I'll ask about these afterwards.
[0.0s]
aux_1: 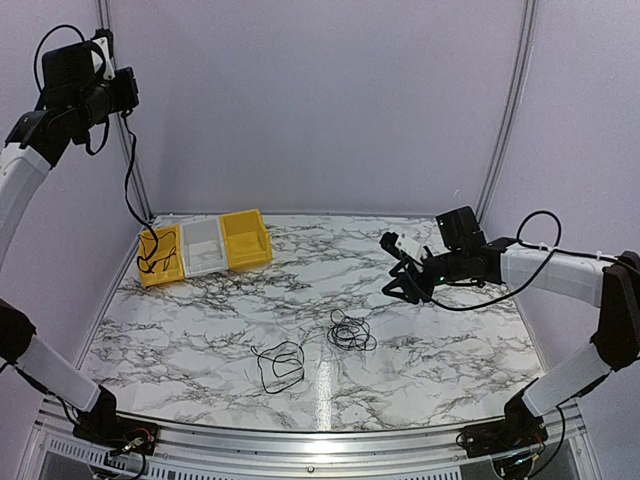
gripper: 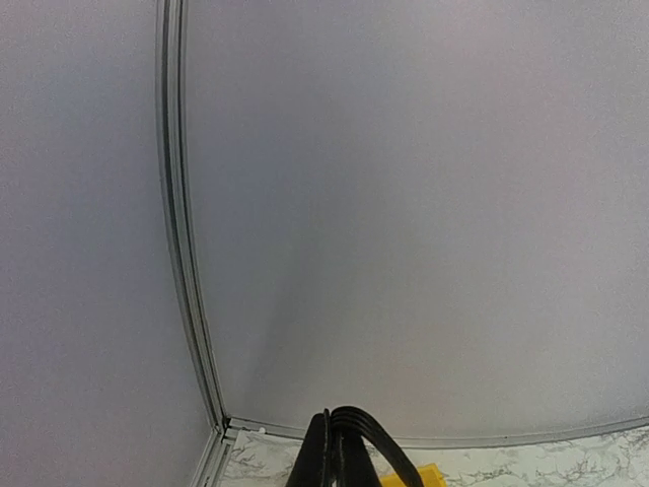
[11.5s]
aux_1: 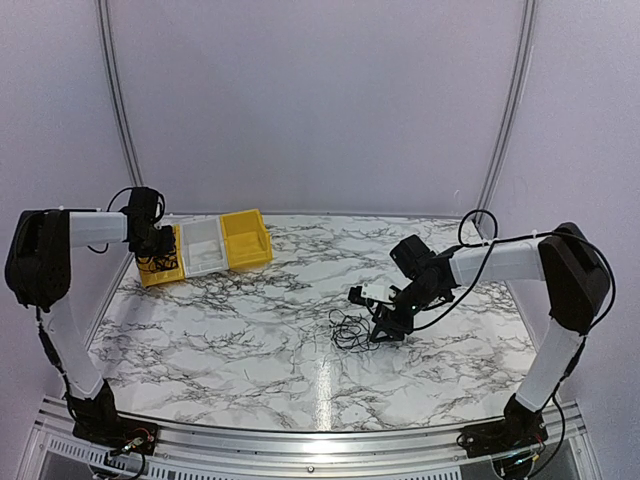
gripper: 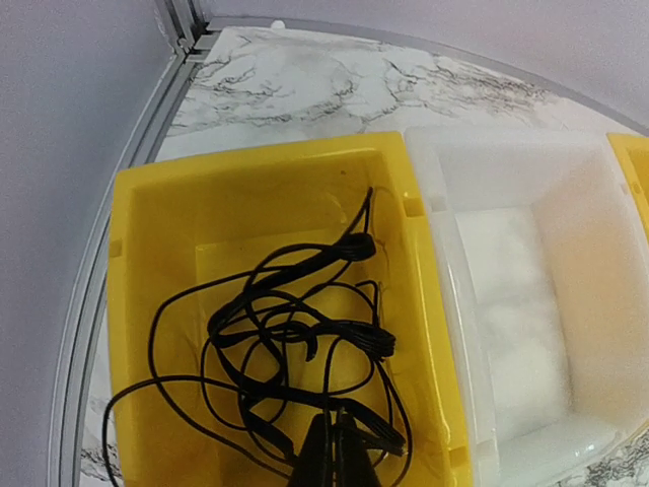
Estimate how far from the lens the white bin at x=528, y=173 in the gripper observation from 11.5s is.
I'd say 6.2 inches.
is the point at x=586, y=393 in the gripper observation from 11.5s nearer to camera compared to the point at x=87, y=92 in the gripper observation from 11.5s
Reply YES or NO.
YES
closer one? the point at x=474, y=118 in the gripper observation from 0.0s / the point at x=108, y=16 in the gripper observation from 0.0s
The point at x=108, y=16 in the gripper observation from 0.0s is closer to the camera.
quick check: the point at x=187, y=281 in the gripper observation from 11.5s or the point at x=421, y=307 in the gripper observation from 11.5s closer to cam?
It looks like the point at x=421, y=307 in the gripper observation from 11.5s is nearer.
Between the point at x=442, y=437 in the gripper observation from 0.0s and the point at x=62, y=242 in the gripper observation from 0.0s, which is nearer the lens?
The point at x=62, y=242 in the gripper observation from 0.0s is closer.
